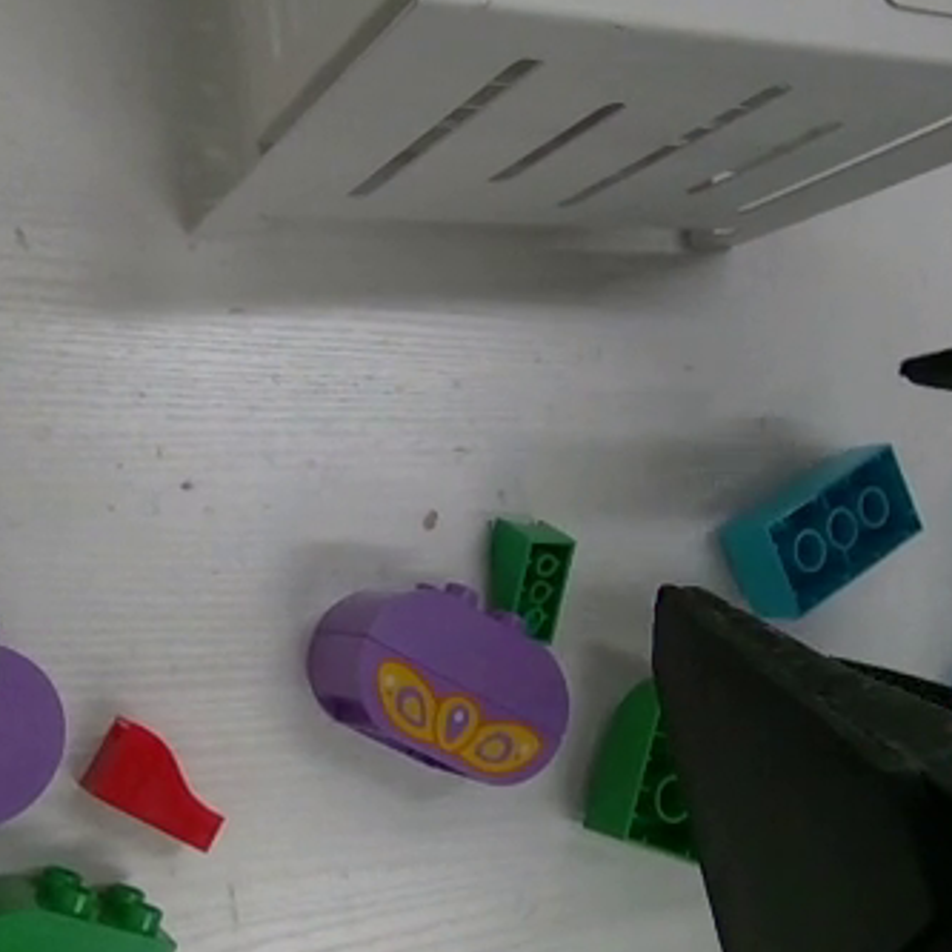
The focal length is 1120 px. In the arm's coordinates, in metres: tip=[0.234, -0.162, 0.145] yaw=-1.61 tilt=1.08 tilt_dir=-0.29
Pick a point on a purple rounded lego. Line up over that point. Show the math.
Purple rounded lego: at (435, 676)
Going straight down, the gripper lands at: (99, 627)
Offset right in the picture ≈ 0.077 m
Offset up in the picture ≈ -0.012 m
Picture right, in the arm's axes = (cos(yaw), sin(yaw)) = (cos(-1.61), sin(-1.61)) = (-0.039, -0.999)
Picture up, in the arm's axes = (-sin(yaw), cos(yaw)) = (0.999, -0.039)
Move = offset right * picture right + offset up * picture up = 0.077 * (-0.039, -0.999) + (-0.012) * (0.999, -0.039) = (-0.015, -0.076) m
Target = tip + move = (0.234, -0.162) + (-0.015, -0.076) = (0.219, -0.238) m
Distance to move = sqrt((-0.015)^2 + (-0.076)^2) = 0.077 m
Lined up already (within 0.02 m)? 0.077 >= 0.02, so no
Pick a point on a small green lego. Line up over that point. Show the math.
Small green lego: at (530, 553)
Going straight down, the gripper lands at: (99, 627)
Offset right in the picture ≈ 0.113 m
Offset up in the picture ≈ 0.020 m
Picture right, in the arm's axes = (cos(yaw), sin(yaw)) = (cos(-1.61), sin(-1.61)) = (-0.039, -0.999)
Picture up, in the arm's axes = (-sin(yaw), cos(yaw)) = (0.999, -0.039)
Move = offset right * picture right + offset up * picture up = 0.113 * (-0.039, -0.999) + 0.020 * (0.999, -0.039) = (0.016, -0.114) m
Target = tip + move = (0.234, -0.162) + (0.016, -0.114) = (0.250, -0.276) m
Distance to move = sqrt(0.016^2 + (-0.114)^2) = 0.115 m
Lined up already (within 0.02 m)? 0.115 >= 0.02, so no
